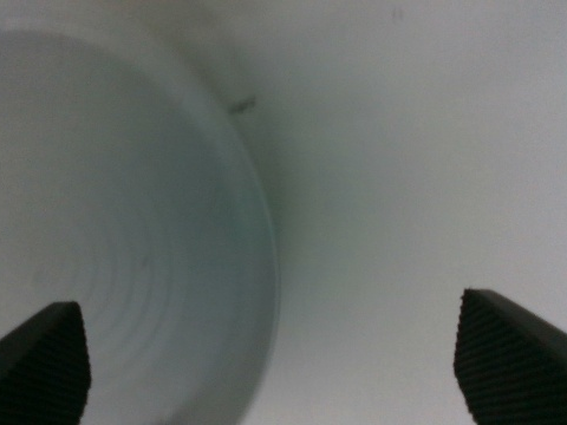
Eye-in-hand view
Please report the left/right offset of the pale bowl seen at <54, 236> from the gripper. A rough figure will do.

Left: 8 cm.

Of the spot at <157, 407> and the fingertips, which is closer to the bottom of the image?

The spot at <157, 407>.

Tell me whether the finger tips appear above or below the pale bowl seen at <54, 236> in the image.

Below.

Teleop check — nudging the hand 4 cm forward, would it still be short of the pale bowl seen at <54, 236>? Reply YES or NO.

YES.

